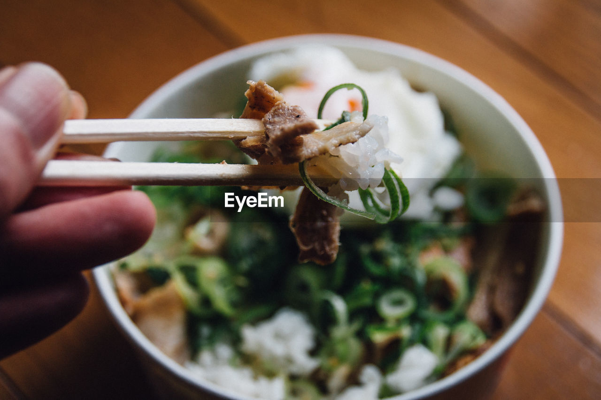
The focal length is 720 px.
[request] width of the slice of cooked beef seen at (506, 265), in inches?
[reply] about 0.8 inches
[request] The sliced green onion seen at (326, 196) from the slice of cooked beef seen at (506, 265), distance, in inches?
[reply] about 4.3 inches
